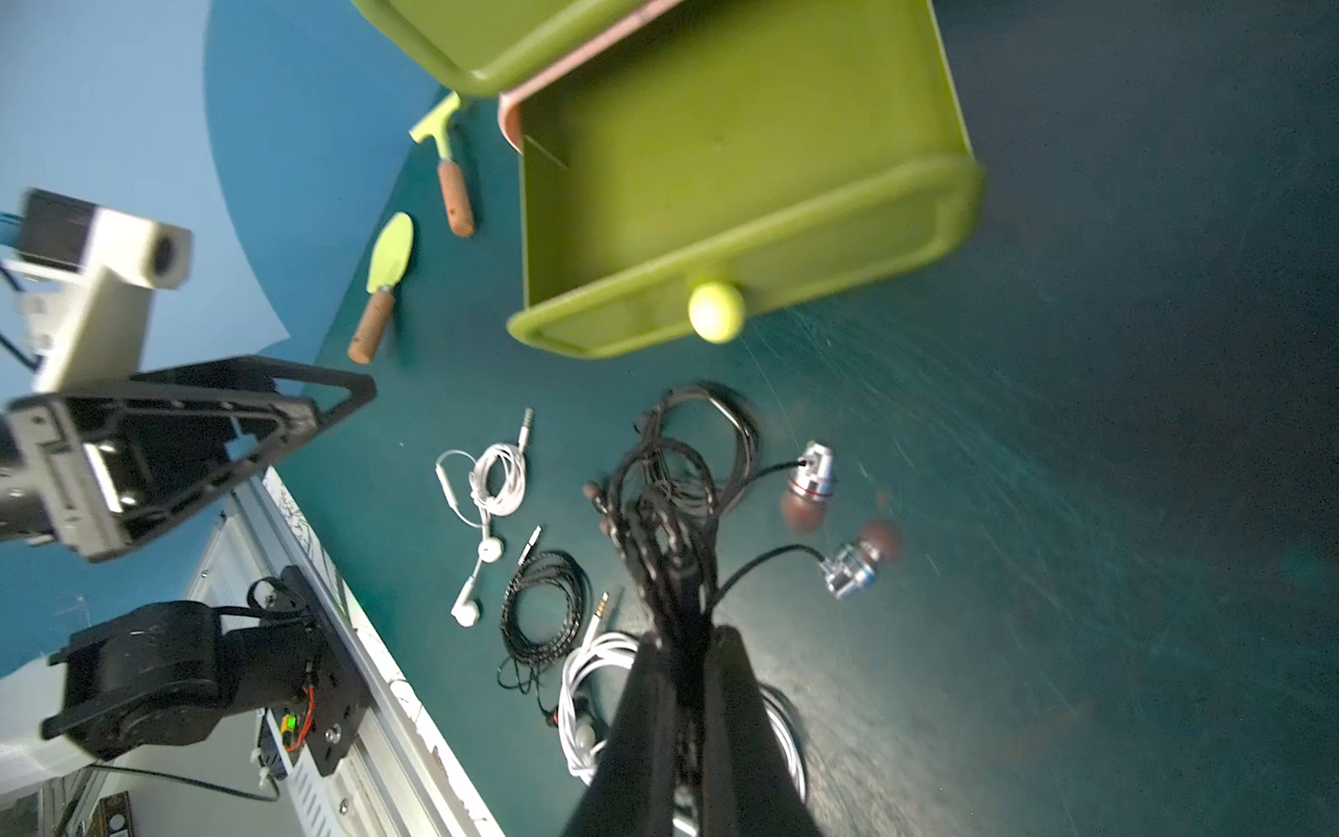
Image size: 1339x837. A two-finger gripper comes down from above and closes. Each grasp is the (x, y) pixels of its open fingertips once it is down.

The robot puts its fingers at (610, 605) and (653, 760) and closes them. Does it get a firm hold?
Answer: No

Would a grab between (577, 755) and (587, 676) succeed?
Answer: No

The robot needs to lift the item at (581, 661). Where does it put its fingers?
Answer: [[568, 625], [600, 779]]

